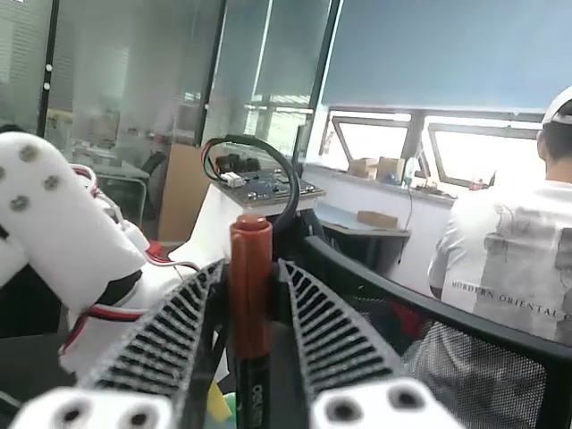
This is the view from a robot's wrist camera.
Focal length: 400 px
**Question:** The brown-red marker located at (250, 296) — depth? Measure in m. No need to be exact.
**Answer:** roughly 0.13 m

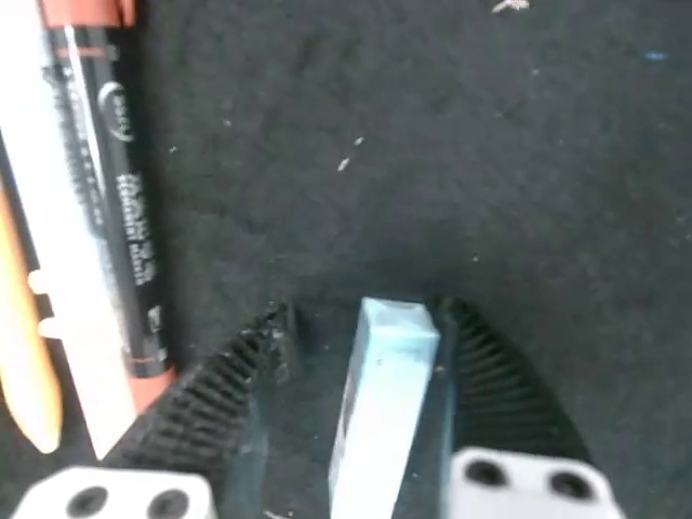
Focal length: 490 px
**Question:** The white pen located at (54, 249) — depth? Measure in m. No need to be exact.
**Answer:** roughly 0.11 m

